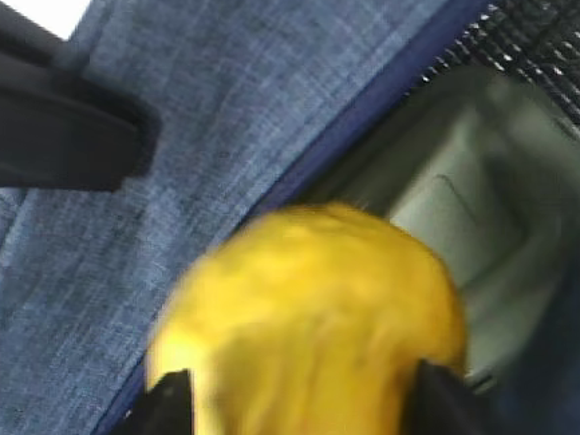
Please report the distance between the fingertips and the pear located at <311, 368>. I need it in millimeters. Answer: 17
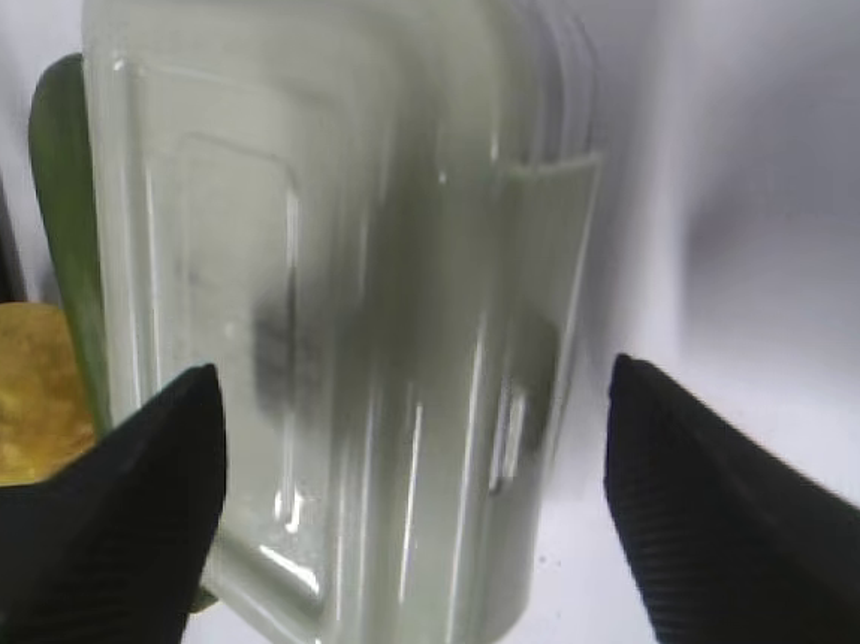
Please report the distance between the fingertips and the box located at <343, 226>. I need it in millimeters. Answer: 35
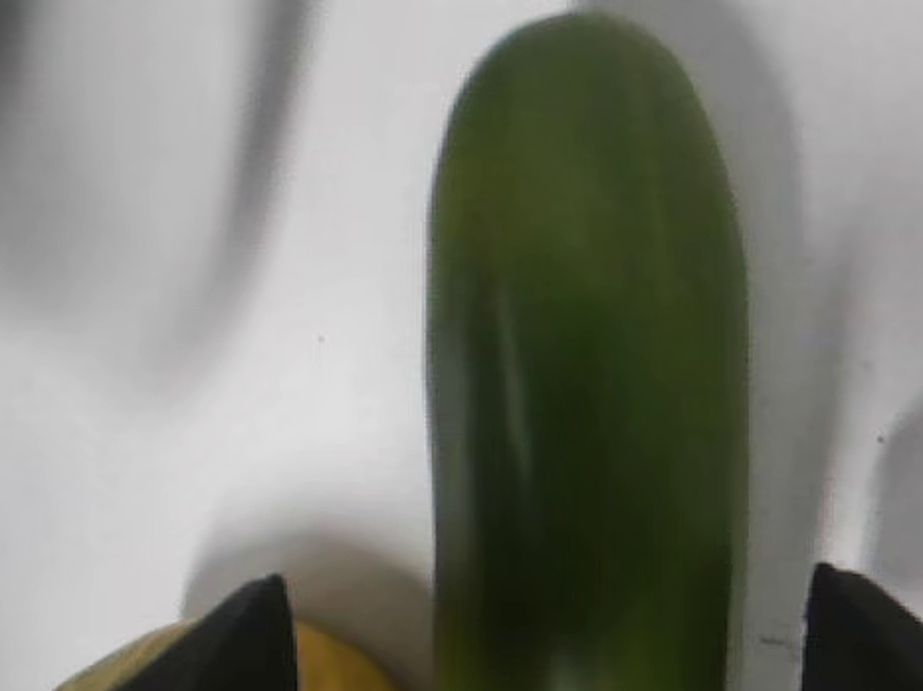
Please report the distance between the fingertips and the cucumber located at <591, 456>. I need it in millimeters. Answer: 27
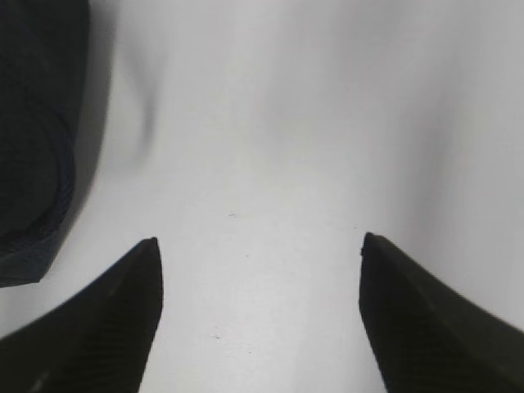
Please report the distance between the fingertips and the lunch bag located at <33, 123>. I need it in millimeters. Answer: 223
